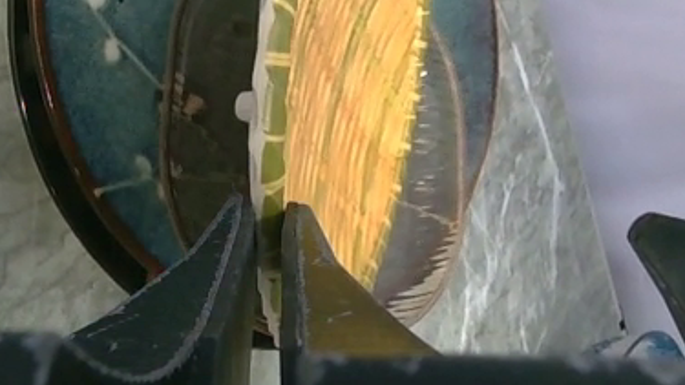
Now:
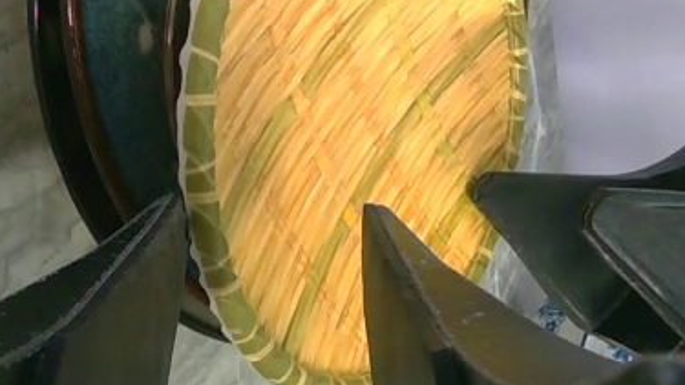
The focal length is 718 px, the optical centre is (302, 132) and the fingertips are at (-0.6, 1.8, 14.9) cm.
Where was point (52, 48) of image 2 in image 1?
[26, 57]
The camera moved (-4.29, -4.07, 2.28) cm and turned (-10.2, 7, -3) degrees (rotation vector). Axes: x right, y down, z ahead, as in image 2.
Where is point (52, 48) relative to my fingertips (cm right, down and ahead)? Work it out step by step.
Match in image 1: (26, 57)
Lens distortion: small
With the camera's turn undone = (26, 57) rotated by (10.2, -7, 3) degrees = (-85, -103)
Parallax in y = -103 - 48 = -151 px
Pixels from centre = -103 - 132 = -235 px
Depth = (focal length · move down - pixels from centre · move ahead) / parallax = (718 · (-4.07) - (-235) · 2.28) / (-151) = (-2922.26 - (-535.8)) / (-151) = -2386.46 / (-151) = 15.8 cm
Right of the camera = (x - centre x) · depth / focal length = (52 - 302) · 15.8 / 718 = -5.5 cm
Down from the camera = (y - centre y) · depth / focal length = (48 - 132) · 15.8 / 718 = -1.8 cm
From the fingertips = (right, down, depth) - fingertips = (-5.5, -1.8, 15.8) - (-0.6, 1.8, 14.9) = (-4.9, -3.6, 0.9) cm
Would closing now pinch that exact spot? no
